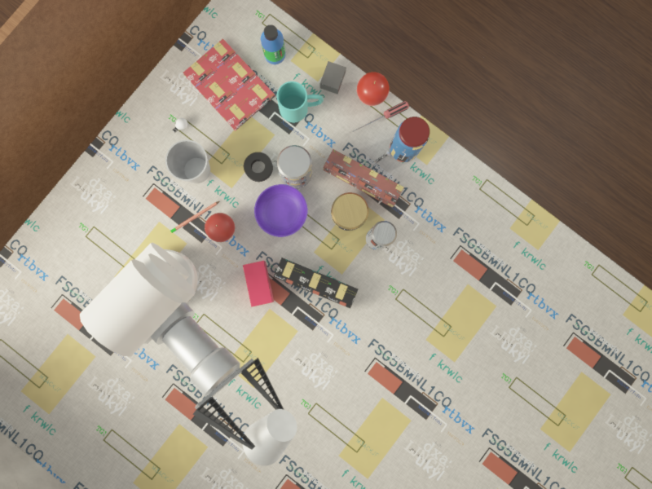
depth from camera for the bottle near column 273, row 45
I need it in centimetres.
112.2 centimeters.
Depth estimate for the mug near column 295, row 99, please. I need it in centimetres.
119.7 centimeters.
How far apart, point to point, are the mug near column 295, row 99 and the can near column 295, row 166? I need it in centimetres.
21.3 centimeters.
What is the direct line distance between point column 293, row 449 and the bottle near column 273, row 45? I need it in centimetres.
89.8 centimeters.
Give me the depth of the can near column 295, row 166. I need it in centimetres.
107.7 centimeters.
